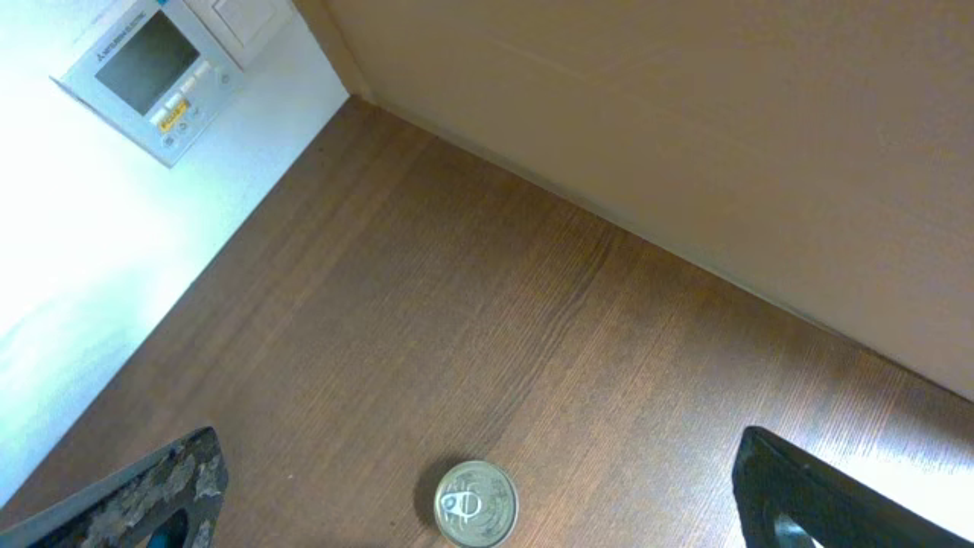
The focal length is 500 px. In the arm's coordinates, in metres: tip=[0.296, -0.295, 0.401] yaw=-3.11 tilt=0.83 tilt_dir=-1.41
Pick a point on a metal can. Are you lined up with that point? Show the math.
Metal can: pixel (475, 504)
Spot straight below the gripper: (545, 470)
Gap right in the picture ≈ -0.063 m
Gap up in the picture ≈ -0.029 m
Picture right, in the arm's axes = (cos(yaw), sin(yaw)) = (cos(-3.11), sin(-3.11)) = (-1.000, -0.032)
Picture up, in the arm's axes = (-sin(yaw), cos(yaw)) = (0.032, -1.000)
Move = gap right × picture right + gap up × picture up = -0.063 × (-1.000, -0.032) + (-0.029) × (0.032, -1.000) = (0.062, 0.031) m
Goal = tip + move = (0.296, -0.295) + (0.062, 0.031) = (0.358, -0.264) m
Distance to move = √(0.062² + 0.031²) = 0.069 m
Lined up (within 0.02 m)? 0.069 ≥ 0.02, so no
